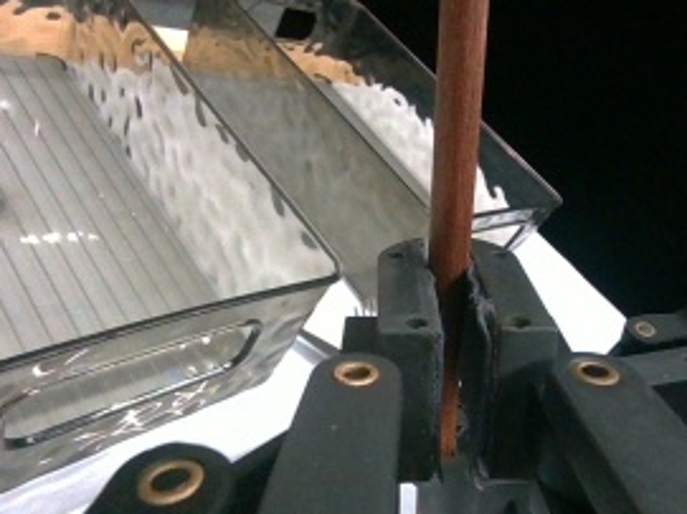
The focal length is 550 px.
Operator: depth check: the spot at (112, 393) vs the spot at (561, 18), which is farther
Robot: spot at (561, 18)
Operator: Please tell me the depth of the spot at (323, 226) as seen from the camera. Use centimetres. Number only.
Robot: 34.3
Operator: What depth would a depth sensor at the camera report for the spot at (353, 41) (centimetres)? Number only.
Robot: 49.5
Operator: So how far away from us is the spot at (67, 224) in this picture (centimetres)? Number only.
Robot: 27.3
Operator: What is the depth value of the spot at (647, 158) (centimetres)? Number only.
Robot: 70.0
